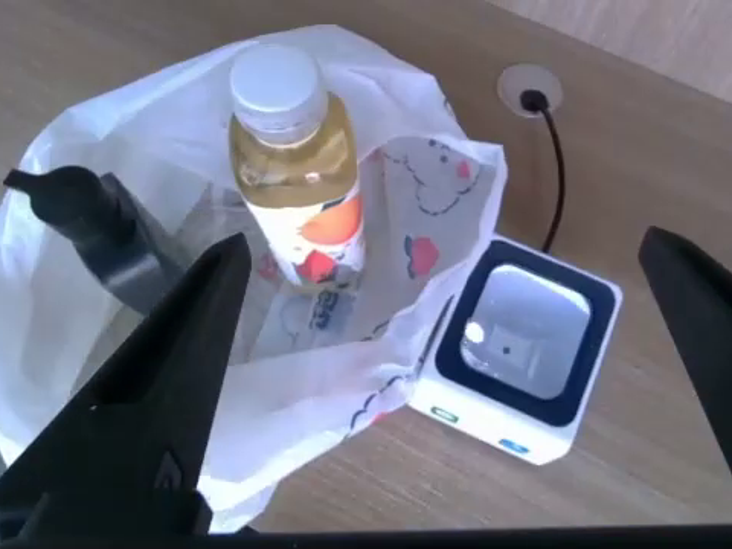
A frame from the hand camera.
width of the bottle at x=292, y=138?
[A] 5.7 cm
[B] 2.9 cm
A
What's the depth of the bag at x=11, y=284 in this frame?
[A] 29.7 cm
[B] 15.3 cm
A
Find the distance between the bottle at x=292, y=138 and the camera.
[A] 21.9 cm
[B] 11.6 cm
A
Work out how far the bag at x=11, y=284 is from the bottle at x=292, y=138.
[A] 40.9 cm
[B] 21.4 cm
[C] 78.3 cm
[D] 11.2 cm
B
